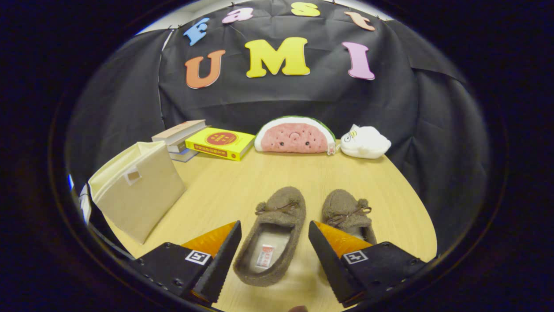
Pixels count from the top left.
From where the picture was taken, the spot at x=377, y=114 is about 64.9 centimetres away.
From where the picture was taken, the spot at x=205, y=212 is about 26.8 centimetres away.
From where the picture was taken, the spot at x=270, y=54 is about 59.9 centimetres away.
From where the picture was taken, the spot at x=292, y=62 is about 60.9 centimetres away.
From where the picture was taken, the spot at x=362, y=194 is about 30.1 centimetres away.
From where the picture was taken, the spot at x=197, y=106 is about 81.3 centimetres away.
